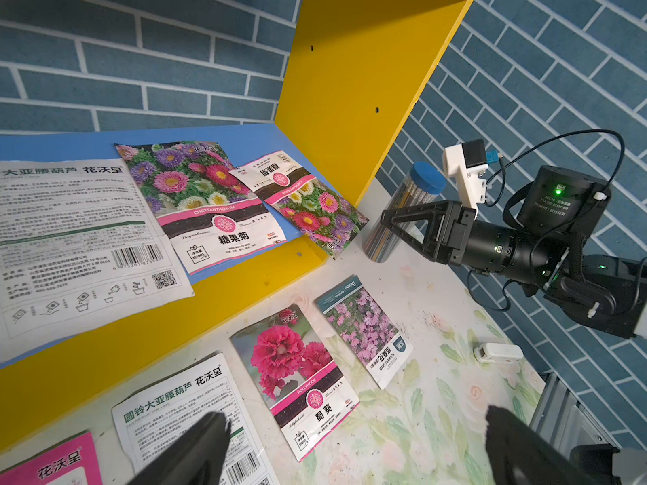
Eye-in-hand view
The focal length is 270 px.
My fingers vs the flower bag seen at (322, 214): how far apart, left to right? It comes to 44 mm left.
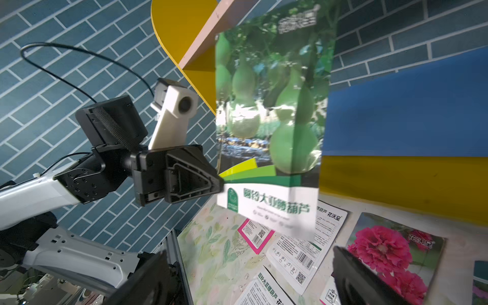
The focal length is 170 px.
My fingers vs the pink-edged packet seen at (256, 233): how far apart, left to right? It comes to 25 mm right.
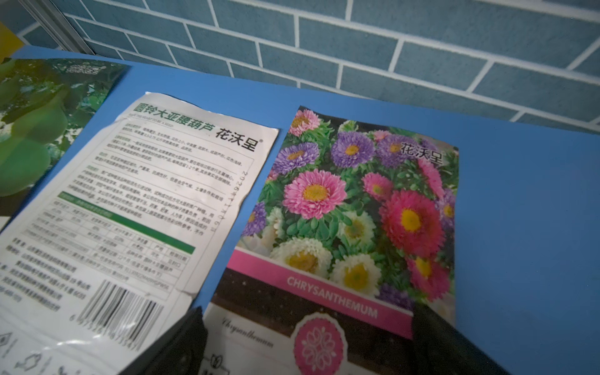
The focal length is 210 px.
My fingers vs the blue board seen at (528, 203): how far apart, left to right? It comes to 135 mm right.
